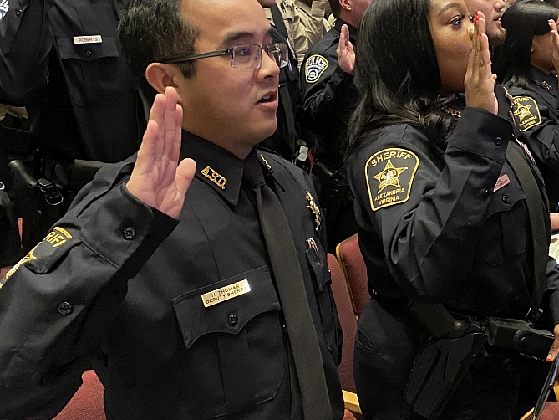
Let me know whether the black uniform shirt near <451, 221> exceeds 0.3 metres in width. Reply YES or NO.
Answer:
YES.
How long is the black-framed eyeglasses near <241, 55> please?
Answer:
0.19 metres.
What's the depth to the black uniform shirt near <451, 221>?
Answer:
1.66 metres.
